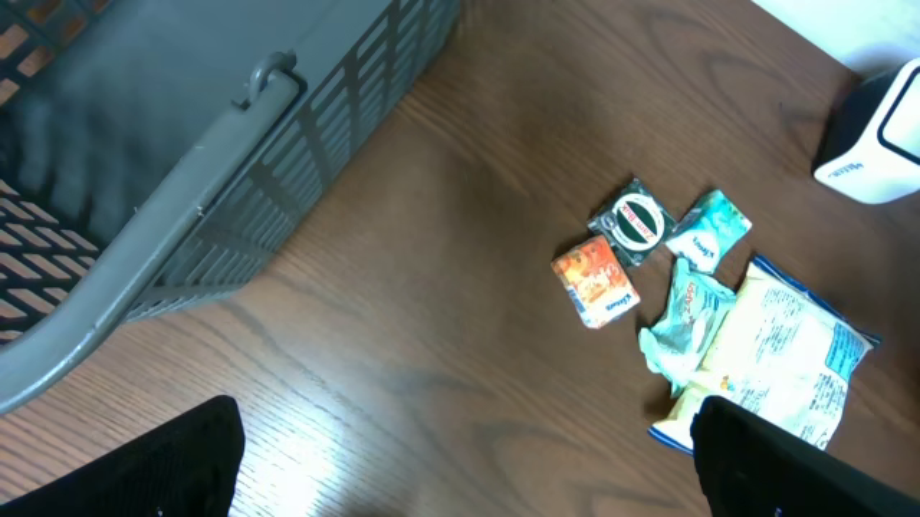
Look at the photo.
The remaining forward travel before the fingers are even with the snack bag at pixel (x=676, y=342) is 28.9 centimetres.
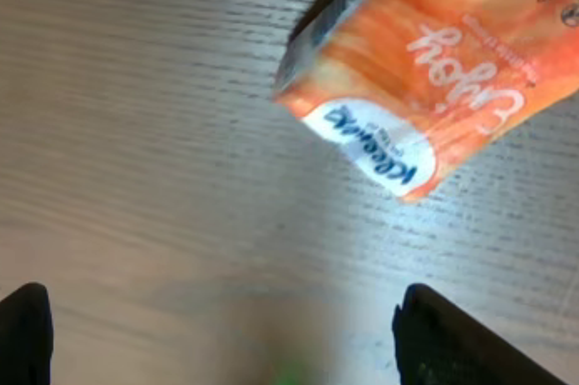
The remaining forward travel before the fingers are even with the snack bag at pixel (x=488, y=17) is 4.1 centimetres.
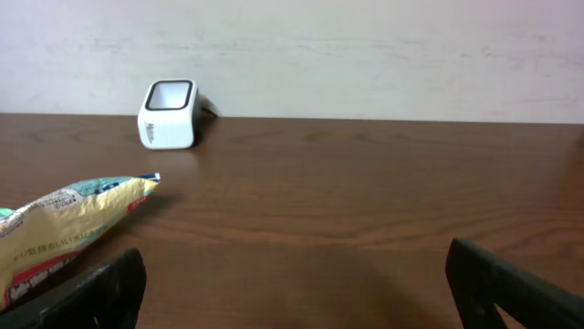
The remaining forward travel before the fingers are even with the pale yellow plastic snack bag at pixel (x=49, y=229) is 12.9 centimetres.
